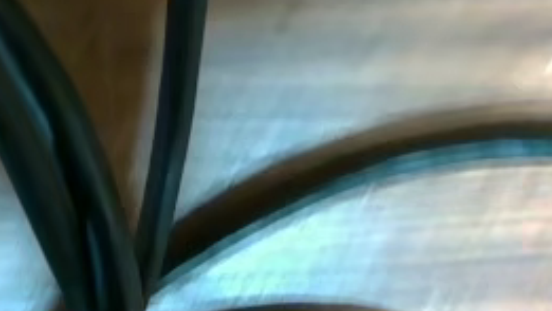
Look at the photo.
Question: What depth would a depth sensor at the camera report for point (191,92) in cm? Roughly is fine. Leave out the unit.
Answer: 9

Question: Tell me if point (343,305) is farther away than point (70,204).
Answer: Yes.

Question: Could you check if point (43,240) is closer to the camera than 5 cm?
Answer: No.

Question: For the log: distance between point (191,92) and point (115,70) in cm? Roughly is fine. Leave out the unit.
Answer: 1

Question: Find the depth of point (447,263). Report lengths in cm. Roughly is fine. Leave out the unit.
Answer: 11

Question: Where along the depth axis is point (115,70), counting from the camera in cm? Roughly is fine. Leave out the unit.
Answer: 8

